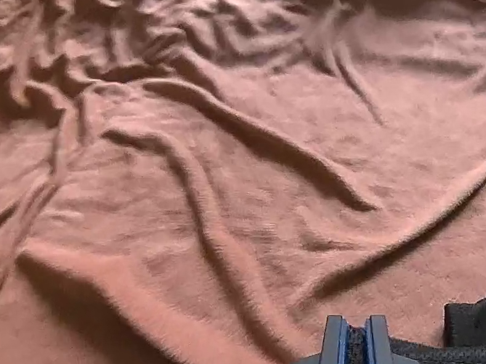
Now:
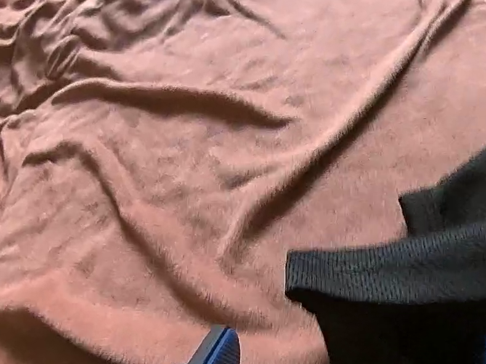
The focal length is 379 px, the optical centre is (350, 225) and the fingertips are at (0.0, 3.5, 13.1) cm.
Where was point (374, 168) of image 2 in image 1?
[430, 273]
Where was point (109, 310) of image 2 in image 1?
[175, 313]
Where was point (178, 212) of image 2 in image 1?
[259, 253]
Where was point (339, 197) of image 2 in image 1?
[399, 289]
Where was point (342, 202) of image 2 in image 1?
[400, 294]
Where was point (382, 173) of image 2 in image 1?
[435, 280]
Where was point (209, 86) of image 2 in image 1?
[306, 145]
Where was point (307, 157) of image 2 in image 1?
[381, 248]
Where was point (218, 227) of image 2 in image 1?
[293, 280]
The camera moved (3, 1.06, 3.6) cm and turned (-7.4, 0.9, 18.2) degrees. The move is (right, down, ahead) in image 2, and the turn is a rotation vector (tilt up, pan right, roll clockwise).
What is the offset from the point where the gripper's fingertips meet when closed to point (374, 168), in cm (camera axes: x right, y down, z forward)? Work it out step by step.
Same point in image 1: (430, 273)
Lens distortion: small
With the camera's turn undone = (430, 273) rotated by (7.4, -0.9, -18.2) degrees = (427, 198)
Parallax in x = 427 - 374 = 53 px
Pixels from centre = 427 - 350 = 77 px
Depth = (focal length × move right - pixels from centre × move ahead) / parallax = (379 × 3 - 77 × 3.6) / 53 = (1137 - 277.2) / 53 = 859.8 / 53 = 16.2 cm
Right of the camera = (x - centre x) × depth / focal length = (374 - 350) × 16.2 / 379 = 1.0 cm
Down from the camera = (y - centre y) × depth / focal length = (168 - 225) × 16.2 / 379 = -2.4 cm
Offset = (right, down, depth) - fingertips = (1.0, -2.4, 16.2) - (0.0, 3.5, 13.1) = (1.0, -5.9, 3.1) cm
Between the fingers? no
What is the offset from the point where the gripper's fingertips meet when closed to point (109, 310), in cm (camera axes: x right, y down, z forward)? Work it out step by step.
Same point in image 1: (175, 313)
Lens distortion: too large to triangulate
Depth by eye ≈ 13.6 cm
Right of the camera ≈ -10.3 cm
Down from the camera ≈ 3.6 cm
Offset = (right, down, depth) - fingertips = (-10.3, 3.6, 13.6) - (0.0, 3.5, 13.1) = (-10.3, 0.1, 0.5) cm
Between the fingers? no
